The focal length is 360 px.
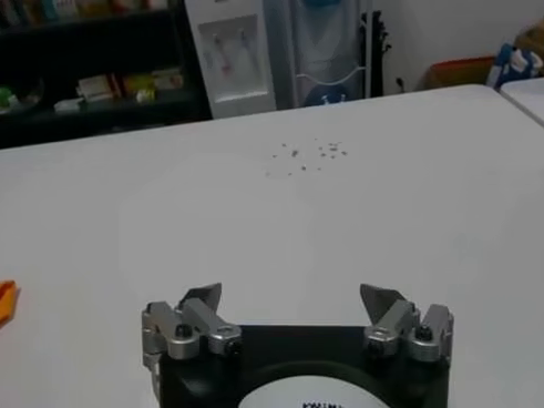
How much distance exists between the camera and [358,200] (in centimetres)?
42.0

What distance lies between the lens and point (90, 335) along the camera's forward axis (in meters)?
0.323

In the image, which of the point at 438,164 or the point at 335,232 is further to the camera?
the point at 438,164

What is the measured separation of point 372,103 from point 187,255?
0.413 metres

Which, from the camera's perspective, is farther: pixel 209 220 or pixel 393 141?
pixel 393 141

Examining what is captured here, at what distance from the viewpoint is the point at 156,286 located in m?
0.359

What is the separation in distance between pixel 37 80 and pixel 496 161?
86.01 inches

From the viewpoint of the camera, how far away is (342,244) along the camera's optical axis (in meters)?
0.367

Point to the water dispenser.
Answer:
[233,55]

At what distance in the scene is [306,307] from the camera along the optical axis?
31.4cm

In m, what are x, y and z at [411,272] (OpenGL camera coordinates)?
(0.127, -0.062, -0.329)

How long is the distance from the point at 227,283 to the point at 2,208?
386mm

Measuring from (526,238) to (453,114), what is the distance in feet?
0.875

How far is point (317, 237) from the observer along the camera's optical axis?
0.381m

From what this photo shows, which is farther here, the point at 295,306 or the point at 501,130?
the point at 501,130

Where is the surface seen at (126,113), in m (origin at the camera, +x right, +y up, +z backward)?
(-0.757, 0.471, -1.895)

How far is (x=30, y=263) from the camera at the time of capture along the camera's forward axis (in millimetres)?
412

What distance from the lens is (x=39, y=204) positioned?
50.9cm
